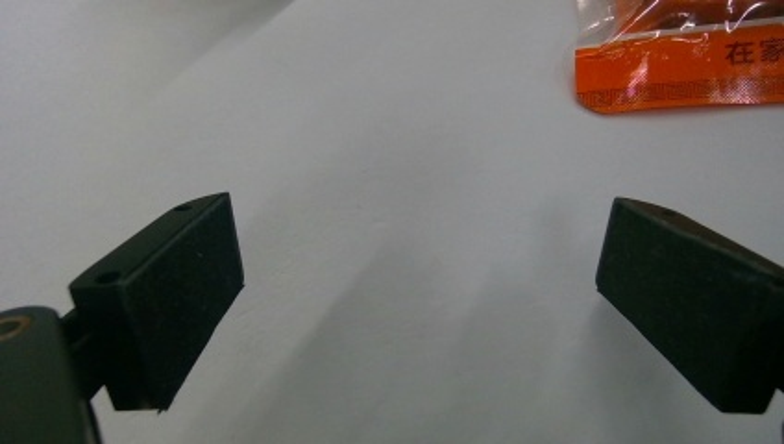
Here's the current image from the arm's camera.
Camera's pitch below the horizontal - 61°
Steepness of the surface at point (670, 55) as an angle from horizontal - 26°
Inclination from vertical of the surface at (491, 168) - 90°
